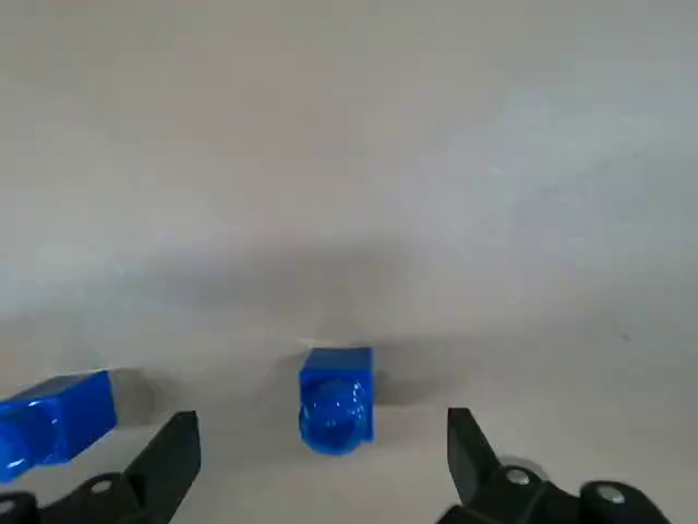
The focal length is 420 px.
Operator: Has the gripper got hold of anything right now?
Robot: No, the jaws are open and it isn't holding anything.
Operator: whether pixel <19, 111> is farther from the viewer than the end blue block at <336, 396>
(Y/N)
Robot: Y
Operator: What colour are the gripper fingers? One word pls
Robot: Black
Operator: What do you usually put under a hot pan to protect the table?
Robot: A trivet or heat mat
Operator: Estimate the camera's range to pixel <127, 272>. Use cm.
Robot: 22.5
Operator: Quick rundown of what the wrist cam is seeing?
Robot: Two shiny blue blocks with rounded front ends sit on a pale, smooth surface. One is near the middle and the other is cut off by the left edge. Two black gripper fingers come in from the bottom corners.
Operator: Find the distance between pixel <635, 300> and the camera. Use cm.
Robot: 21.1
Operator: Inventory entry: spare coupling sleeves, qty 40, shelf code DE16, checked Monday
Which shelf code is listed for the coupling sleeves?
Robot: Shelf code DE16
